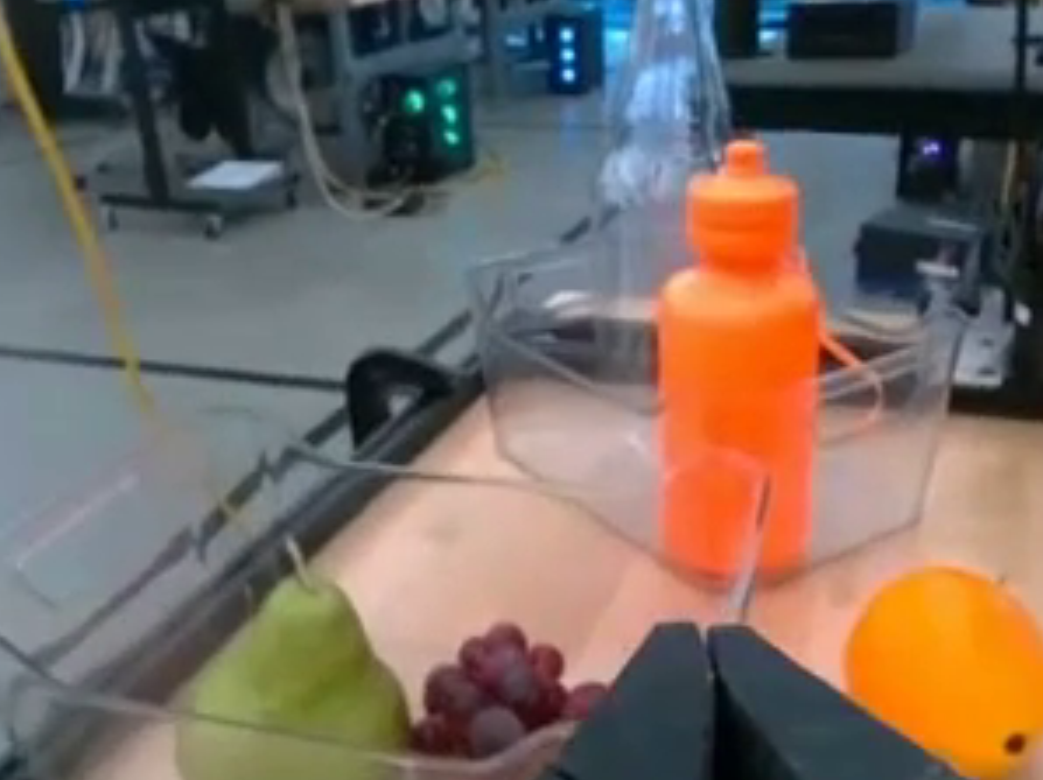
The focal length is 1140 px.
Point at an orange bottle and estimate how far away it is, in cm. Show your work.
Location: (740, 302)
Endpoints: (659, 356), (817, 356)
Size in the image = 817 - 659 = 158 px
True size ≈ 6.8 cm
Depth = focal length × true size / size in the image = 1140 × 6.8 / 158 = 49.1 cm
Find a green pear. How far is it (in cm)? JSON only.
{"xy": [288, 771], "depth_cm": 33.9}
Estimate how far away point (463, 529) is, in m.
0.591
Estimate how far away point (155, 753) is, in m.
0.351
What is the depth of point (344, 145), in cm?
468.6
